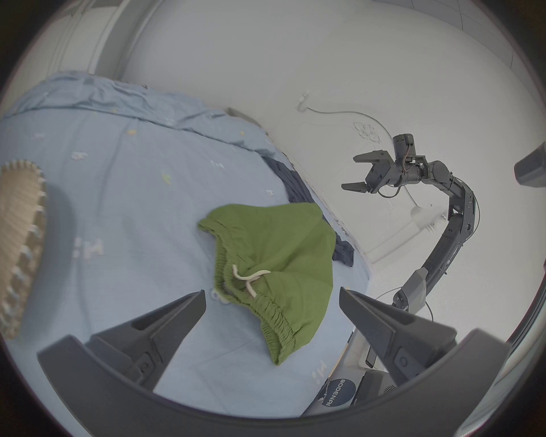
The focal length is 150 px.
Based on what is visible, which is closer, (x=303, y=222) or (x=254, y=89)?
(x=303, y=222)

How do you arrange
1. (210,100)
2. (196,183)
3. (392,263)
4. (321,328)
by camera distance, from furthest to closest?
(210,100)
(392,263)
(196,183)
(321,328)

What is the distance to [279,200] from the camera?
23.57 inches

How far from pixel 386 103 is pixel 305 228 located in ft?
3.434

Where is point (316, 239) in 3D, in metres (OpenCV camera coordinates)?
(0.145, 0.068, 0.476)

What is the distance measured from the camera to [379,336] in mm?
48

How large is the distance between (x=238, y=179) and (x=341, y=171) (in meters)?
0.738

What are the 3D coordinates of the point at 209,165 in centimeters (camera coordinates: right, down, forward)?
(-20.5, -17.4, 44.3)

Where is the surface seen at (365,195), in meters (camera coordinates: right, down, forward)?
(0.579, -0.146, 0.829)

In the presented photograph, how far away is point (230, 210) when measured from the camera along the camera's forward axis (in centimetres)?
32.0

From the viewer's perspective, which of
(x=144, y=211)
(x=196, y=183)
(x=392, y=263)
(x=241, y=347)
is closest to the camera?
(x=241, y=347)

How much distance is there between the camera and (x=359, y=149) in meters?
0.821

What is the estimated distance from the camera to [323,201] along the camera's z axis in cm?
99.4

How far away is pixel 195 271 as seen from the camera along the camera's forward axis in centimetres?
22.2

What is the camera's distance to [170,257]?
0.207 metres

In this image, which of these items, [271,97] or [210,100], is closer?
[210,100]

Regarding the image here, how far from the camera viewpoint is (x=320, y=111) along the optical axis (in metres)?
0.987

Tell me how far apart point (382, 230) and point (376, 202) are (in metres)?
0.173

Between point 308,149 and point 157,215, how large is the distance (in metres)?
1.116

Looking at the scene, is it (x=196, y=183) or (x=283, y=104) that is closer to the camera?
(x=196, y=183)

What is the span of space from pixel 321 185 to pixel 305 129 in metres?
0.504

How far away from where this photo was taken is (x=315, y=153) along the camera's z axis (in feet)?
3.404

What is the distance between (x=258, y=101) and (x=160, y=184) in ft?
5.648
